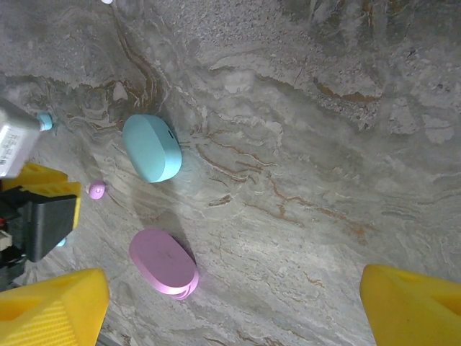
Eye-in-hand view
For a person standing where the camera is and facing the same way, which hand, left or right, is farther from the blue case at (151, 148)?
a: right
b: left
a
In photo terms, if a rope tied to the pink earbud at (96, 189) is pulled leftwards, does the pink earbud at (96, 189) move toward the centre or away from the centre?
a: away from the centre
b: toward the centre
a
